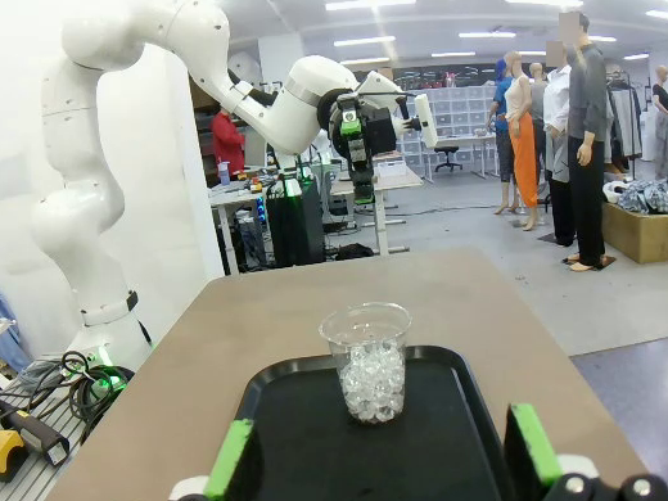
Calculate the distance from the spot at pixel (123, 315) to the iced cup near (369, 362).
23.9 inches
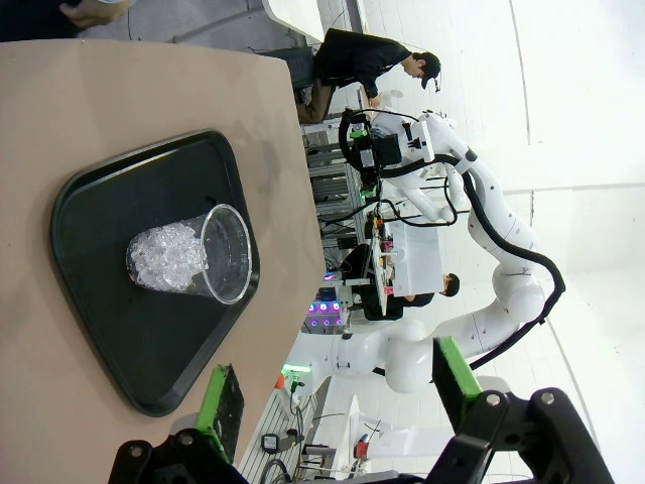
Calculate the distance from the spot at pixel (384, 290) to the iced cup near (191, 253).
106.5 inches
